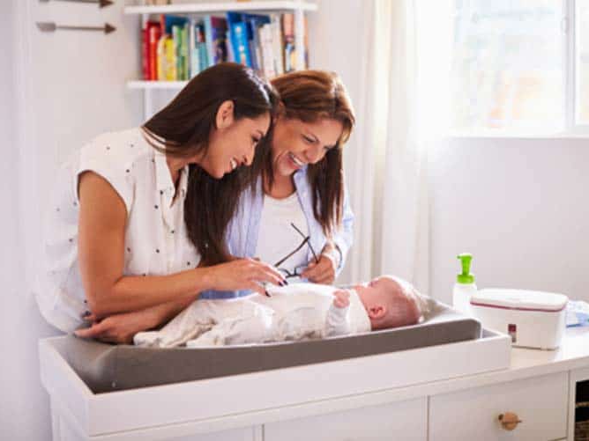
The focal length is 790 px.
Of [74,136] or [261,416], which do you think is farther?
[74,136]

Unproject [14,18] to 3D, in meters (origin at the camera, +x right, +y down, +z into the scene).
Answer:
(-1.01, -0.73, 2.83)

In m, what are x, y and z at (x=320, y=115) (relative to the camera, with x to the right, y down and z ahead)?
(0.06, -0.26, 1.93)

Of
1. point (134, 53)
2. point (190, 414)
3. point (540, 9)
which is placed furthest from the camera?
point (134, 53)

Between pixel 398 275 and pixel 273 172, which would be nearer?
pixel 273 172

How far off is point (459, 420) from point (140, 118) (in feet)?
7.46

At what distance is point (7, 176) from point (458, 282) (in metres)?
1.72

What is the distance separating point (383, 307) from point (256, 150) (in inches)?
19.4

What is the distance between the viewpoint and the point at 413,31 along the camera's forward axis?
3044 millimetres

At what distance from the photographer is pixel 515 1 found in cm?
296

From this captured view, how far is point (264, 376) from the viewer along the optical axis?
1434 mm

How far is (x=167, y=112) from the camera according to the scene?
159 centimetres

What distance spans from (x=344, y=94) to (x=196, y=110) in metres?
0.53

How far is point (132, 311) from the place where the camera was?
1548 mm

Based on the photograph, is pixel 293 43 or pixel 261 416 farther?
pixel 293 43

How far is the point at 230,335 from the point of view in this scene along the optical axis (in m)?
1.53

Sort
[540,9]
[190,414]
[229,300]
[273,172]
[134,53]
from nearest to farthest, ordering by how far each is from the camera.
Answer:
[190,414] → [229,300] → [273,172] → [540,9] → [134,53]

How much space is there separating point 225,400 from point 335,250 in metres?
0.79

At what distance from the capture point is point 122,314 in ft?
5.07

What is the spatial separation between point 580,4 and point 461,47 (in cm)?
48

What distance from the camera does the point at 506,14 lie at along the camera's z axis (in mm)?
2994

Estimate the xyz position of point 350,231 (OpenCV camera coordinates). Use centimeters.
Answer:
(16, 3, 230)

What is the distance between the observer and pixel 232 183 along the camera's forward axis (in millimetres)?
1712
